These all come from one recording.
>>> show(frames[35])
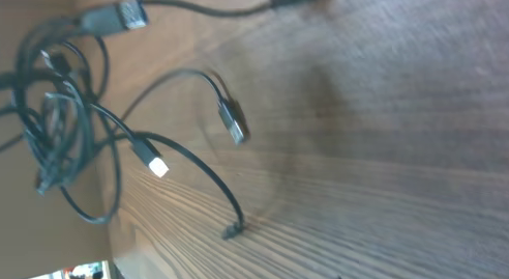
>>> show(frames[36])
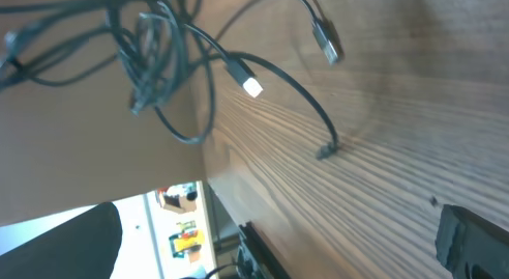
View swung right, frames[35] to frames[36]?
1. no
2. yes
1
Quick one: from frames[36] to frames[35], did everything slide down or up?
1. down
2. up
1
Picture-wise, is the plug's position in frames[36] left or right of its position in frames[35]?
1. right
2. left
1
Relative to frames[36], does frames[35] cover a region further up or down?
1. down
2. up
2
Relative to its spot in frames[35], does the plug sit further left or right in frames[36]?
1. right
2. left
1
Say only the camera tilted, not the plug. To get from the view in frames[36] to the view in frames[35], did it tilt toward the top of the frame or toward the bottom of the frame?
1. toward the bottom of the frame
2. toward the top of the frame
2
